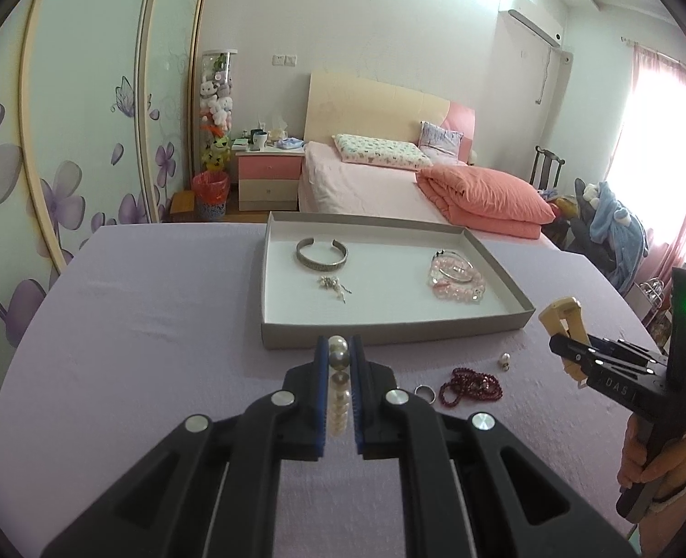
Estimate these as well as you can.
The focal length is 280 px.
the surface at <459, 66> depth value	1.76 meters
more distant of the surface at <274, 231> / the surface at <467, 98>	The surface at <467, 98>
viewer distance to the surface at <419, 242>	0.44 meters
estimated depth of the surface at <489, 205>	1.18 meters
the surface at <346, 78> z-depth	1.70 meters
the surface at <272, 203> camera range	1.93 meters
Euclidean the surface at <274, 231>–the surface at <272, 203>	1.66 meters
